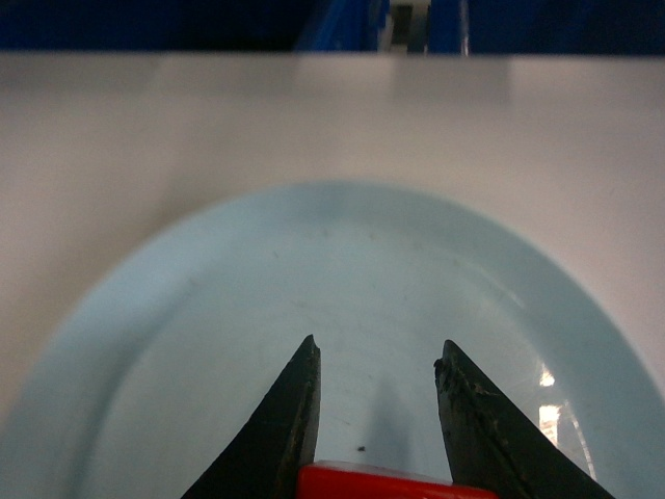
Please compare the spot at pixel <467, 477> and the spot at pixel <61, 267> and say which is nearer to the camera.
the spot at pixel <467, 477>

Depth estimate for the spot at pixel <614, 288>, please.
~148mm

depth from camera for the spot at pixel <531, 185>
~175mm

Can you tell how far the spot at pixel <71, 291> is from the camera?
~170mm

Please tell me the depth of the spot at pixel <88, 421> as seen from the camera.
~137mm

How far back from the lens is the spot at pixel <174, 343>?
~148mm

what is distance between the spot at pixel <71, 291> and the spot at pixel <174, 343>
~59mm

